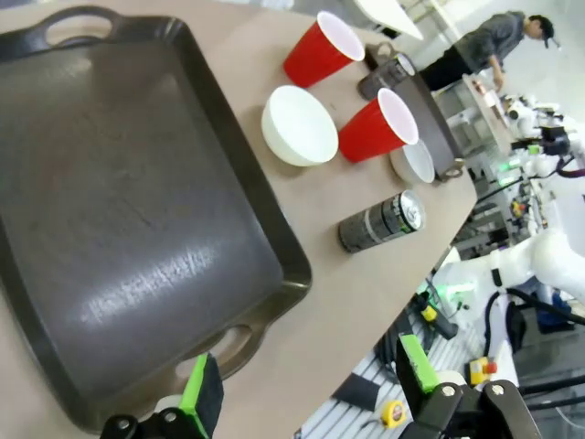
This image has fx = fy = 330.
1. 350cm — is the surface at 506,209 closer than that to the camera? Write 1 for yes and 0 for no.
1
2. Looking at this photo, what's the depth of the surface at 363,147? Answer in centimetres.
49.7cm
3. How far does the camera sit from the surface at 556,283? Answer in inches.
25.4in
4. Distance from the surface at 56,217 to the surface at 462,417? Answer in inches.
11.9in
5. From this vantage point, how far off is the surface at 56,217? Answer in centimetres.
23.2cm
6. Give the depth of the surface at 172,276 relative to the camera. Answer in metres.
0.289m
